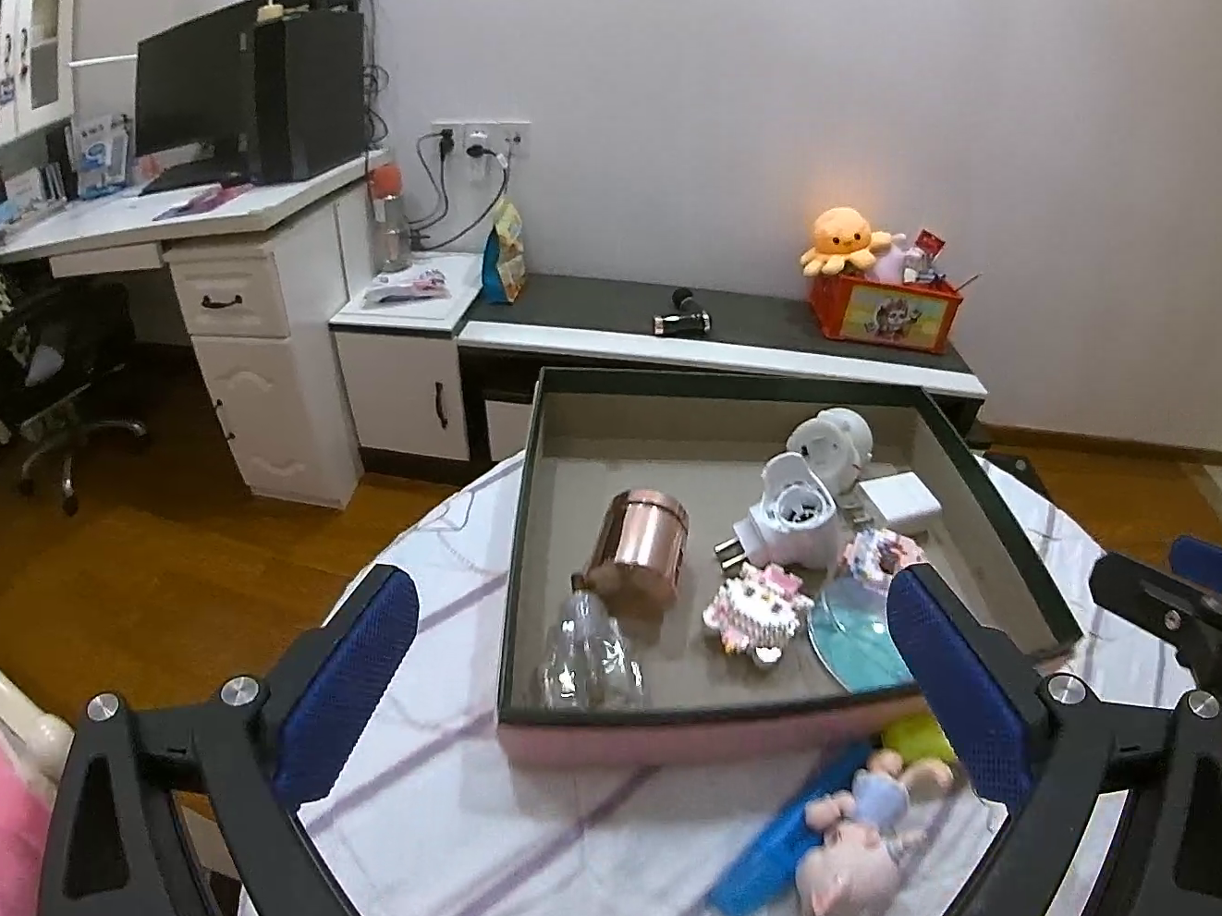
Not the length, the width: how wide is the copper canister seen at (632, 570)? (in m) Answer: Around 0.042 m, I'd say.
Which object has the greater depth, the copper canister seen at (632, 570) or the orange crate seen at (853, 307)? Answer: Looks like the orange crate.
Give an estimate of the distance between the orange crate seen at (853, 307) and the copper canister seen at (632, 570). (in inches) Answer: I get 43.1 in.
